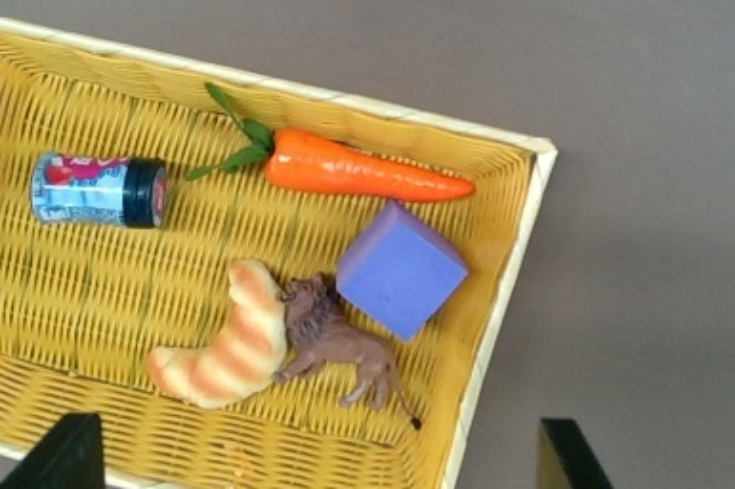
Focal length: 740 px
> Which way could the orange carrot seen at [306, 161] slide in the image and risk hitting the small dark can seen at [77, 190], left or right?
left
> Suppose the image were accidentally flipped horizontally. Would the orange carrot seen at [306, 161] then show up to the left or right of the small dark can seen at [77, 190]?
left
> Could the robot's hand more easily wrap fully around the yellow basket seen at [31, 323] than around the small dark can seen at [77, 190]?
no
